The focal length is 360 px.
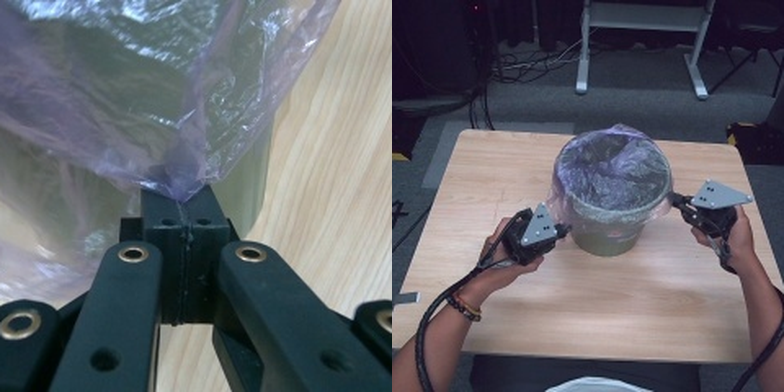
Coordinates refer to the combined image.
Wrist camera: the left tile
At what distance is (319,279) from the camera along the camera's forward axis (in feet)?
0.706

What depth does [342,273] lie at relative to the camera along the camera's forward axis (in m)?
0.216

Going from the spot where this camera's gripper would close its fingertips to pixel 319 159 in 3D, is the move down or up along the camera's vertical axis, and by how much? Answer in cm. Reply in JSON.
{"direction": "up", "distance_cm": 3.5}

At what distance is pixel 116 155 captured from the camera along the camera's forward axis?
123 mm

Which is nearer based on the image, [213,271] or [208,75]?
[213,271]

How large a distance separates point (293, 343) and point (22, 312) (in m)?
0.045

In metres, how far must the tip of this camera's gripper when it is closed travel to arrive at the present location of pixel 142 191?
0.014

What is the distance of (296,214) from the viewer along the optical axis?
0.810 feet

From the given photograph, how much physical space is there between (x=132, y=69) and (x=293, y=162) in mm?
197

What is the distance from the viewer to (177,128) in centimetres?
11.4

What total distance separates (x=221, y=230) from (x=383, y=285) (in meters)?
0.159

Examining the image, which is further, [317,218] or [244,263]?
[317,218]

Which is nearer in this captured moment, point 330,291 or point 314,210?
point 330,291

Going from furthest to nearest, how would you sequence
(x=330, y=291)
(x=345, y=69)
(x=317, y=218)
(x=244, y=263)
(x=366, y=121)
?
(x=345, y=69) > (x=366, y=121) > (x=317, y=218) > (x=330, y=291) > (x=244, y=263)

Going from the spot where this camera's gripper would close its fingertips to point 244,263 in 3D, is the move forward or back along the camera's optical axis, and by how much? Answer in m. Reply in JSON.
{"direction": "back", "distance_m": 0.037}

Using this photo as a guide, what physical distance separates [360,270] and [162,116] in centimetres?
16.1

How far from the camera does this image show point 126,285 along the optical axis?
0.218 feet

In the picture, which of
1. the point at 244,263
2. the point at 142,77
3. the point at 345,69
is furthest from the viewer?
the point at 345,69

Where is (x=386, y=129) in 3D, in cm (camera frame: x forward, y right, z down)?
(28.5, 13.9, -4.9)

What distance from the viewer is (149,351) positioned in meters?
0.052

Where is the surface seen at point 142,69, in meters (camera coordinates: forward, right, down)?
(0.103, -0.016, -0.037)

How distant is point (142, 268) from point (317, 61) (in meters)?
0.339

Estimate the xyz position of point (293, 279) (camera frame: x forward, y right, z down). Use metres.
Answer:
(0.072, 0.018, 0.016)

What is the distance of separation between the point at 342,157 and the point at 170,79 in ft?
0.660

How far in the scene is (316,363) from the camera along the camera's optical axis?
0.171ft

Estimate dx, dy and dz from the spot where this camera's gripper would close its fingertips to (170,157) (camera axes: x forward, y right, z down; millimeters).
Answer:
(5, -1, -20)

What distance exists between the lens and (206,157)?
124 millimetres
